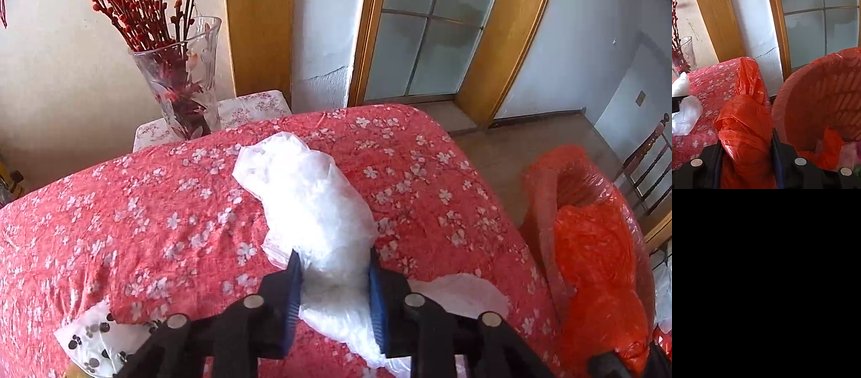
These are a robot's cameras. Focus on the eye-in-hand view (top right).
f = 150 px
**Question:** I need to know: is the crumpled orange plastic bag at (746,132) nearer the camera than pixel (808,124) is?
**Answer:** yes

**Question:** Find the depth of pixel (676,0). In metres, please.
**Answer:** 0.576

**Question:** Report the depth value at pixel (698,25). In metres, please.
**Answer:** 0.695

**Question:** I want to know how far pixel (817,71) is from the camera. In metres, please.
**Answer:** 0.239

